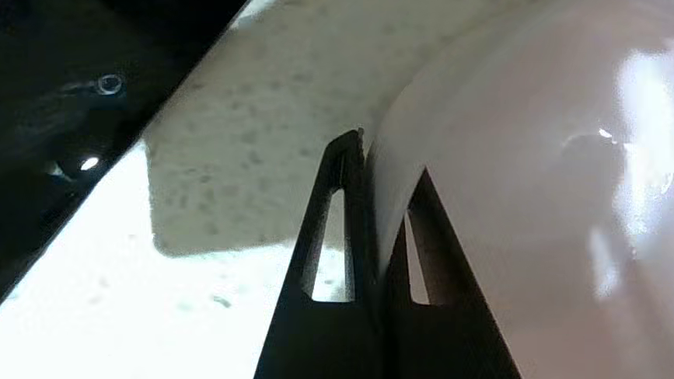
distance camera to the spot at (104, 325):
131 millimeters
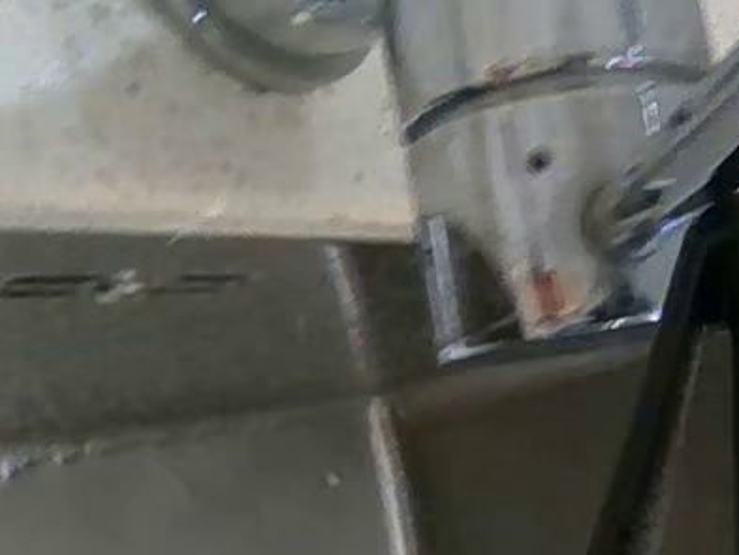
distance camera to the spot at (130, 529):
430 millimeters
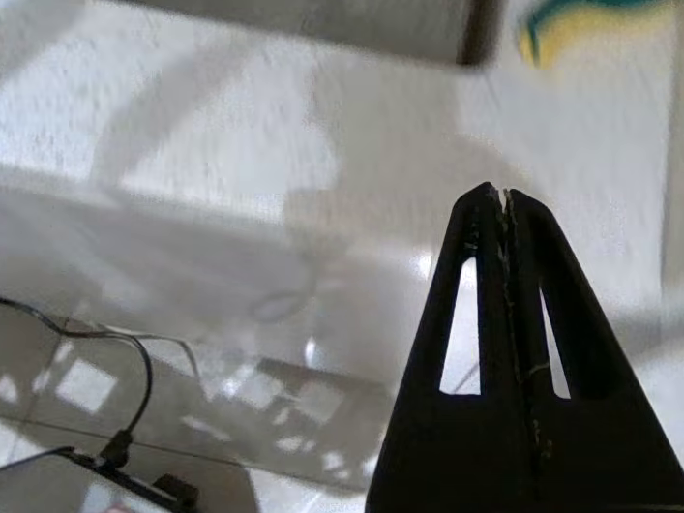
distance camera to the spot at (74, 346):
1168 millimeters
